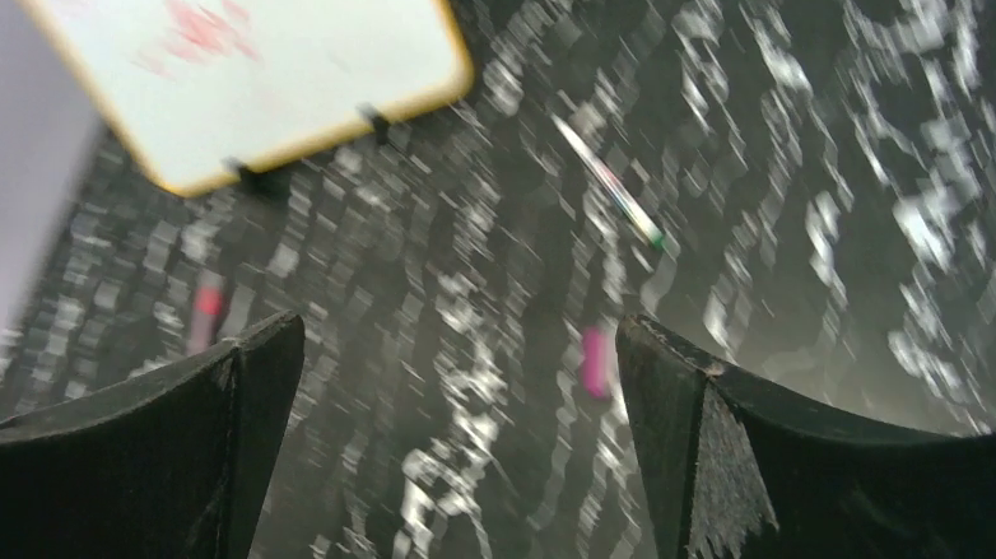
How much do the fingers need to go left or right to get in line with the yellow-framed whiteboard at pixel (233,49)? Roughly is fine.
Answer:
21 cm left
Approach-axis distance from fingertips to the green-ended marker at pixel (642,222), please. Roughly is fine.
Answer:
18 cm
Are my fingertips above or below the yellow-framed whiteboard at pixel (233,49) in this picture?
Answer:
below
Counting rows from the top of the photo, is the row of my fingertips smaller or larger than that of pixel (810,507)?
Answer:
smaller
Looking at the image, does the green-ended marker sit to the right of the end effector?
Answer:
yes
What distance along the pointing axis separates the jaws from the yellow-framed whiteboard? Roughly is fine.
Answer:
36 cm
